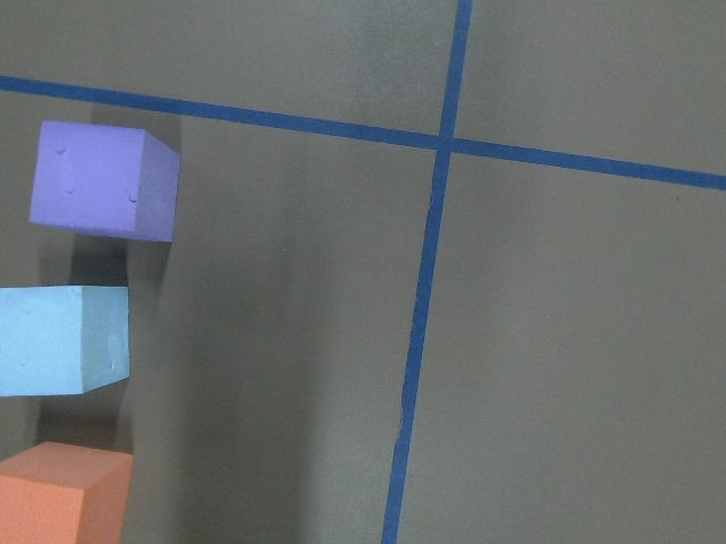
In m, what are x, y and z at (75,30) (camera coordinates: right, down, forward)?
(-0.203, -0.170, 0.368)

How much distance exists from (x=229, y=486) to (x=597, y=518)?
24.9 centimetres

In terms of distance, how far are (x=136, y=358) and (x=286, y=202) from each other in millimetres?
148

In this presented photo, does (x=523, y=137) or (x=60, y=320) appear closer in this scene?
(x=60, y=320)

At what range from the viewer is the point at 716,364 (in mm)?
358

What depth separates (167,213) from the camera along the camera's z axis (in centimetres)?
34.8

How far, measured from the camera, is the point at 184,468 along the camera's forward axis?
353 mm

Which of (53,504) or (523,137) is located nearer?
(53,504)

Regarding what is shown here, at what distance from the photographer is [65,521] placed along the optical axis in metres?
0.286

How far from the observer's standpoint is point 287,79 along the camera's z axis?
0.367 m

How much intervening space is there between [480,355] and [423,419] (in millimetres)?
59

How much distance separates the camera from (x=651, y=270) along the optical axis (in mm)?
361

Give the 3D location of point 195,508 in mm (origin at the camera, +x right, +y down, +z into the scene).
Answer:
(-113, 161, 352)

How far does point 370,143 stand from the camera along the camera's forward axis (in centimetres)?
36.5

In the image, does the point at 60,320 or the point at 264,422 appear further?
the point at 264,422

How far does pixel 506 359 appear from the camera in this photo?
35.8 cm

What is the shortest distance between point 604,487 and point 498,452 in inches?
2.97
